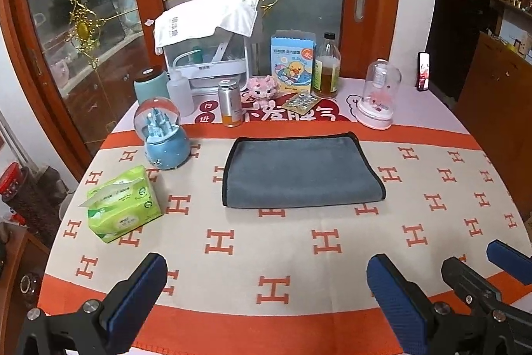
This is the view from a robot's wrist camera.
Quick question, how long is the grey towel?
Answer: 29.6 cm
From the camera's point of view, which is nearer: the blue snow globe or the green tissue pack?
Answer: the green tissue pack
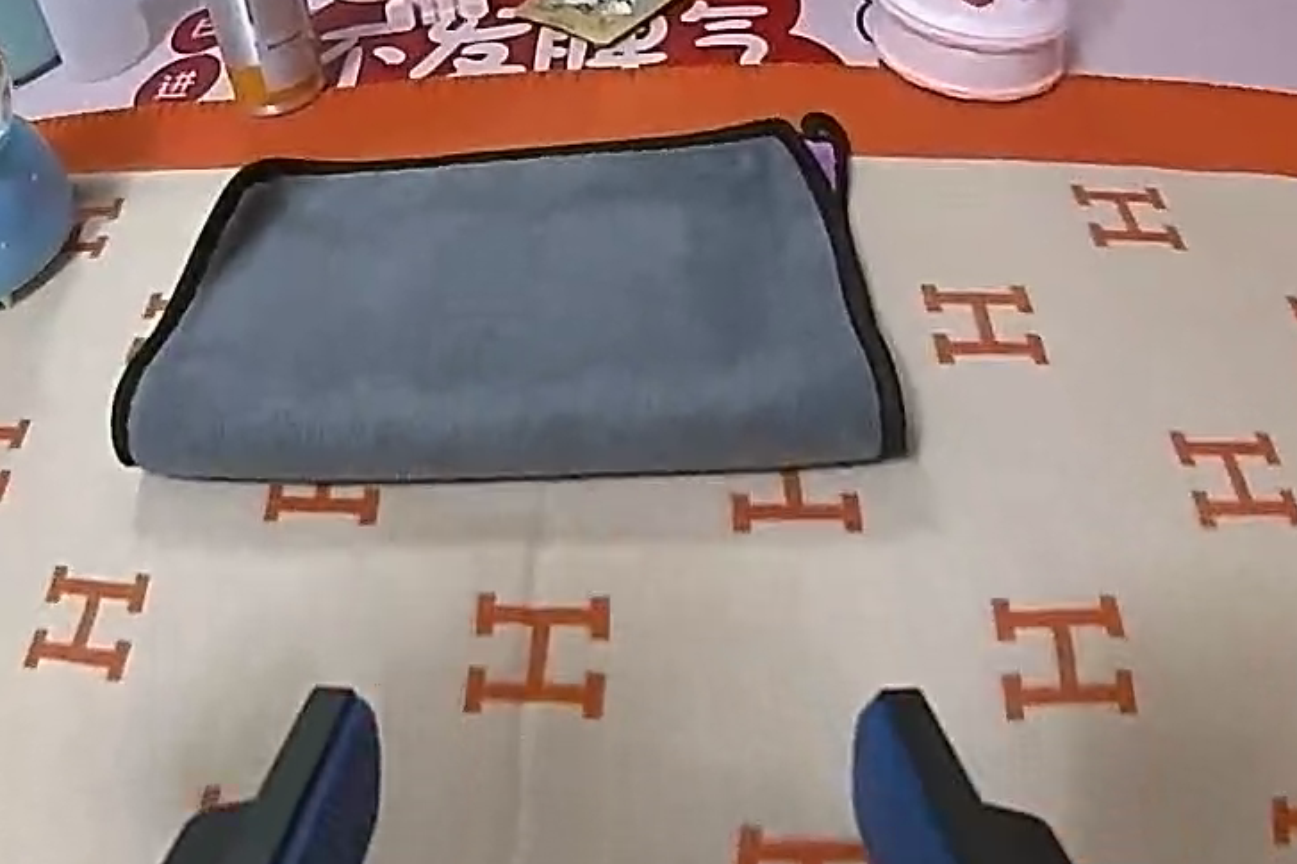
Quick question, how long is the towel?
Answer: 29.8 cm
